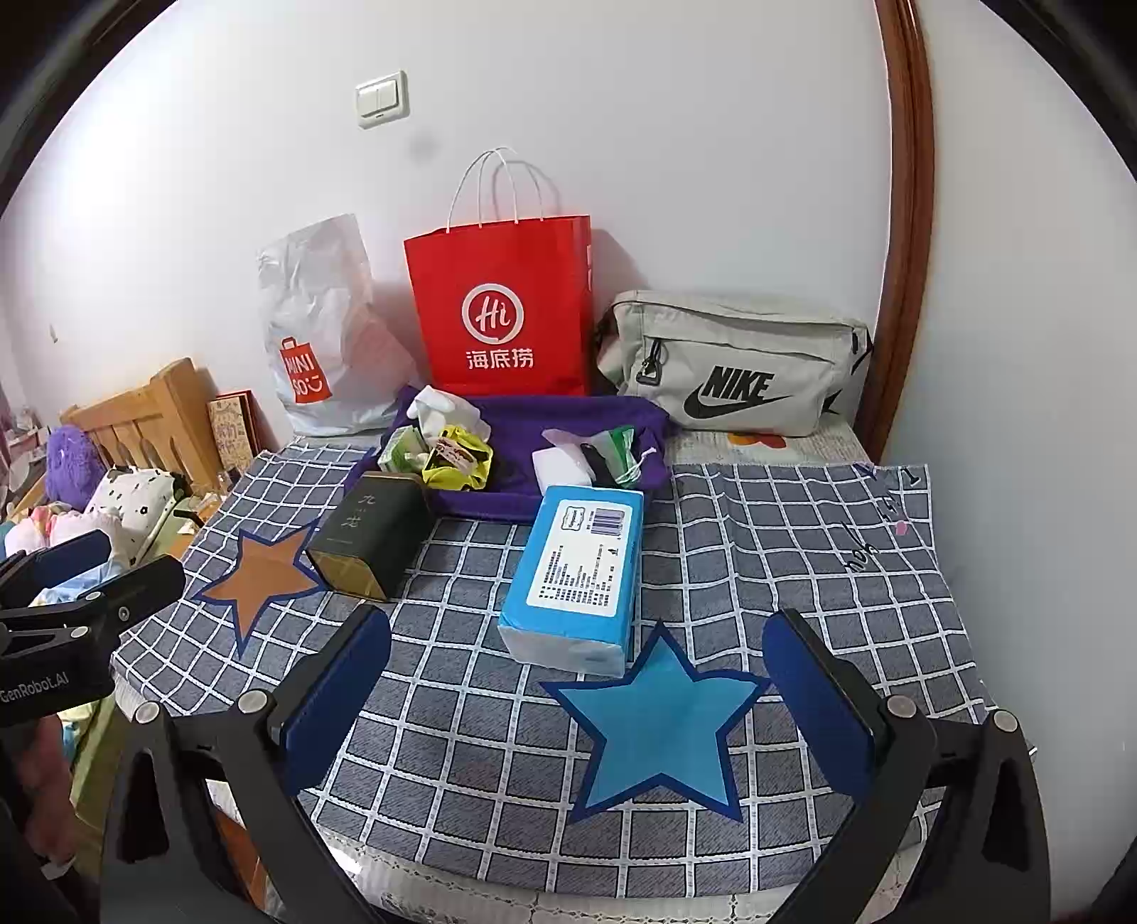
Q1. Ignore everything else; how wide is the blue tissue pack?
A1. ~9.0 cm

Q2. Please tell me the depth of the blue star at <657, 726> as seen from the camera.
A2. ~27.1 cm

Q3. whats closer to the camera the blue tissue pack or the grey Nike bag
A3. The blue tissue pack

